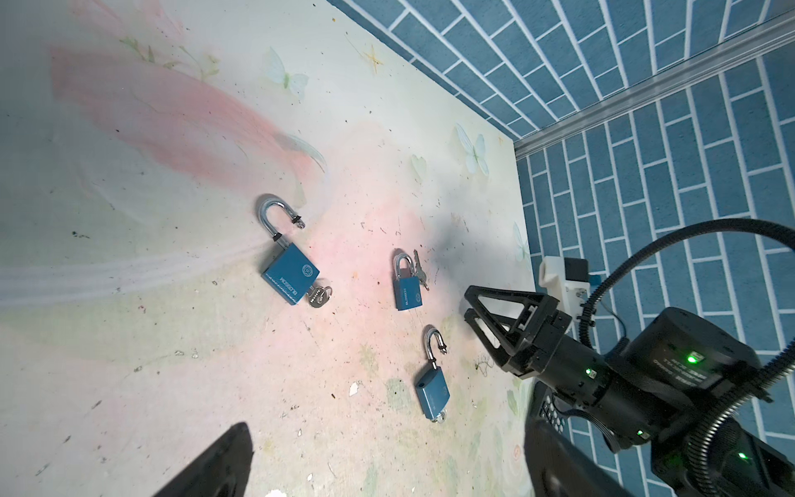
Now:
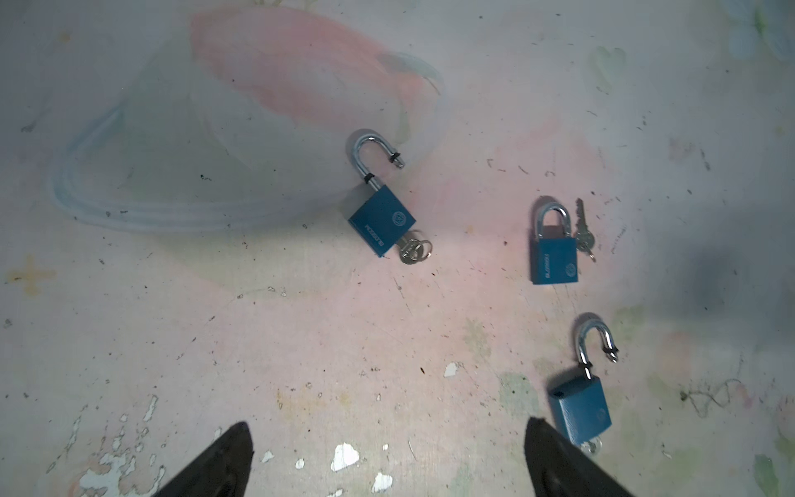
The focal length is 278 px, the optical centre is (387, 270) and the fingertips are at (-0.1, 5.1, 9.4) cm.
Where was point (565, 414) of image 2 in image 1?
[427, 398]
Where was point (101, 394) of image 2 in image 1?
out of view
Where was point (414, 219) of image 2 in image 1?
[318, 270]
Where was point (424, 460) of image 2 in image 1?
[342, 475]
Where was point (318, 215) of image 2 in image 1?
[229, 272]
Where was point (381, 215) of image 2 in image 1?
[292, 269]
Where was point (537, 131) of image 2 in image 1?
[387, 204]
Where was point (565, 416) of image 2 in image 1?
[427, 399]
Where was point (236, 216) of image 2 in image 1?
[128, 278]
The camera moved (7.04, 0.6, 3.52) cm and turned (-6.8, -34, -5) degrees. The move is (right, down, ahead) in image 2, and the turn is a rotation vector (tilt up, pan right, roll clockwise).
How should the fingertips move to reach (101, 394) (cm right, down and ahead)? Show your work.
In image 1: out of view, so can't triangulate
Depth ≈ 18.2 cm
Right of the camera ≈ -18.7 cm
Down from the camera ≈ 7.4 cm
Offset = (right, down, depth) - fingertips = (-18.7, 7.4, 18.2) - (-0.1, 5.1, 9.4) = (-18.6, 2.3, 8.8) cm
If I closed now, would that point be between the fingertips? no
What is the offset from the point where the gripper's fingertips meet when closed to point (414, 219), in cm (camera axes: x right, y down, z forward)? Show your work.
In image 1: (318, 270)
Lens distortion: small
With the camera's turn undone = (318, 270) rotated by (6.8, 34, 5) degrees = (490, 237)
Parallax in x = 490 - 414 = 76 px
Pixels from centre = 490 - 387 = 103 px
Depth = (focal length × move right - pixels from centre × move ahead) / parallax = (278 × 7.04 - 103 × 3.52) / 76 = (1957.12 - 362.56) / 76 = 1594.56 / 76 = 21.0 cm
Right of the camera ≈ 2.1 cm
Down from the camera ≈ -3.7 cm
Offset = (right, down, depth) - fingertips = (2.1, -3.7, 21.0) - (-0.1, 5.1, 9.4) = (2.2, -8.8, 11.6) cm
If I closed now, would that point be between the fingertips? no
